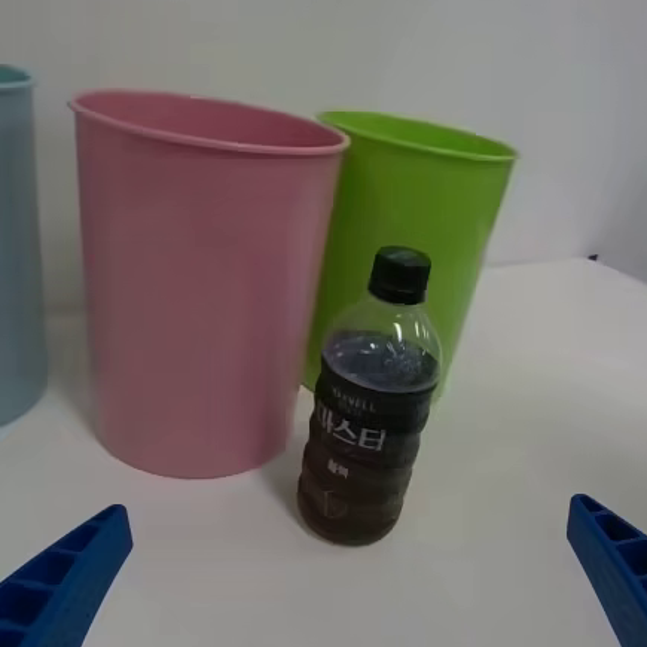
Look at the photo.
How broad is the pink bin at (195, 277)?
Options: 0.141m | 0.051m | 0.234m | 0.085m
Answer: 0.141m
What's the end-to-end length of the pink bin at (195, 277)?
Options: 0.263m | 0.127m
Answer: 0.263m
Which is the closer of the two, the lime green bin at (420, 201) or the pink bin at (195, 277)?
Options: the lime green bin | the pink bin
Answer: the pink bin
